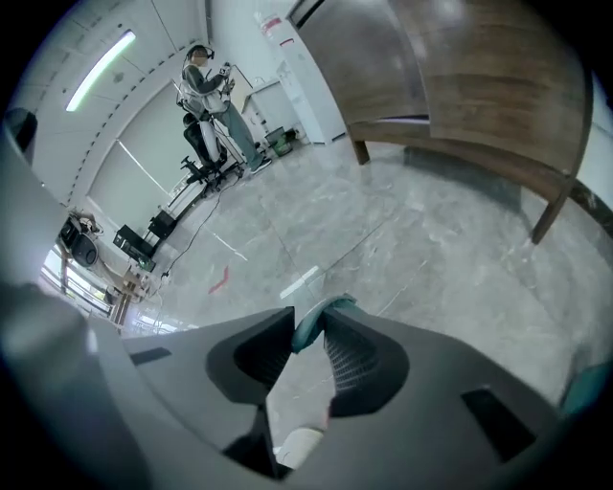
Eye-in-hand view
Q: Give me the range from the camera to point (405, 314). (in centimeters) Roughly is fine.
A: 25cm
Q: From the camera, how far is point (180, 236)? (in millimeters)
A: 1718mm
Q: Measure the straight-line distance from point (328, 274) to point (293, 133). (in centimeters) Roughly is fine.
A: 194cm
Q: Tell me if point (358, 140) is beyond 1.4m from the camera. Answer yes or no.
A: No
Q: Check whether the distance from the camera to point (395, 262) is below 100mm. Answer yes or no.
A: No
